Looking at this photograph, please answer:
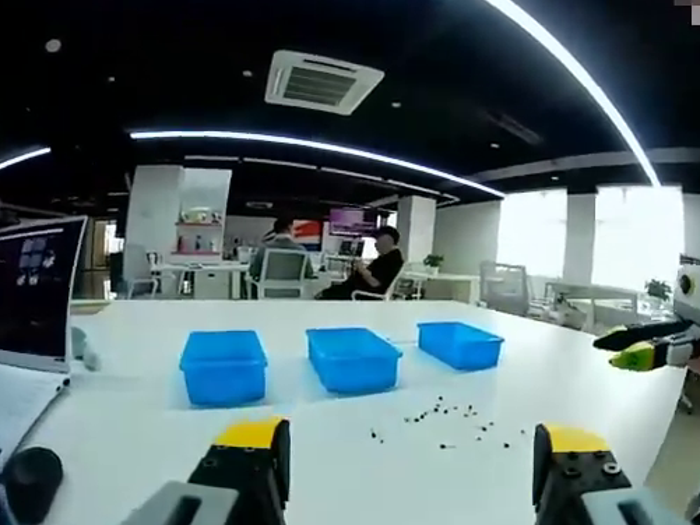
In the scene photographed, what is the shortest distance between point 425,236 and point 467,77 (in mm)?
3262

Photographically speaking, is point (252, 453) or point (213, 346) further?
point (213, 346)

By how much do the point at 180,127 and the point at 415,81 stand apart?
2952 millimetres

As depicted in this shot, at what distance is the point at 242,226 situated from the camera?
4.991 m

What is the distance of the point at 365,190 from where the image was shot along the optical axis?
199.79 inches

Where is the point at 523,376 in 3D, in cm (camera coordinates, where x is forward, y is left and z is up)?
(43.6, -30.9, -20.5)

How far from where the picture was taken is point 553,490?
5.0 centimetres

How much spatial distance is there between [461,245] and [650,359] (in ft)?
16.739

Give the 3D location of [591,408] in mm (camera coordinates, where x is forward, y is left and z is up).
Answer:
(281, -345, -211)

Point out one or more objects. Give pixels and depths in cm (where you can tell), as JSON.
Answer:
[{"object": "black mouse", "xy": [31, 465]}, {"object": "white table", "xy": [355, 489], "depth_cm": 19.4}, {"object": "open laptop", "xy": [25, 288]}]

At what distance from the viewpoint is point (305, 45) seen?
1.832 meters

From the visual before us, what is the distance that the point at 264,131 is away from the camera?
3512 millimetres

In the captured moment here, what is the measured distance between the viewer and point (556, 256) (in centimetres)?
380.5

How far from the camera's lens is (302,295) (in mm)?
2920

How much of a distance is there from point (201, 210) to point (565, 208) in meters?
5.444

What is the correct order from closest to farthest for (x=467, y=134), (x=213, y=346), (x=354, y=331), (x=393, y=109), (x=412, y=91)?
(x=213, y=346)
(x=354, y=331)
(x=412, y=91)
(x=393, y=109)
(x=467, y=134)

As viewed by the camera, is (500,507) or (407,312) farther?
(407,312)

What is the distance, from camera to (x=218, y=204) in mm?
3827
